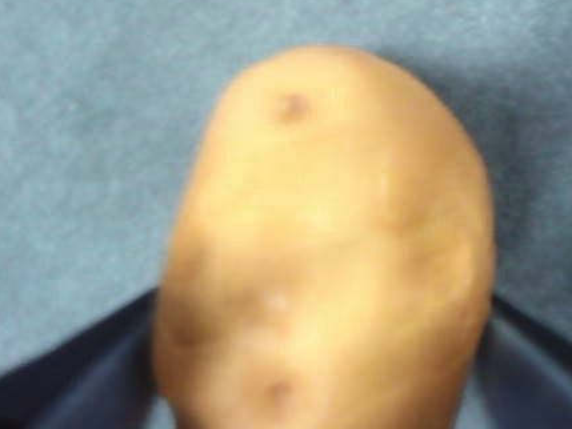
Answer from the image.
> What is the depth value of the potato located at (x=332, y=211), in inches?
3.4
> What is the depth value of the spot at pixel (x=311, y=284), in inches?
3.3
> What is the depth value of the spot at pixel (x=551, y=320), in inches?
5.2
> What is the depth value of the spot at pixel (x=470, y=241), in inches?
3.6
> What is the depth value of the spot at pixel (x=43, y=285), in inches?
6.2
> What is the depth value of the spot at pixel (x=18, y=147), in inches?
6.2
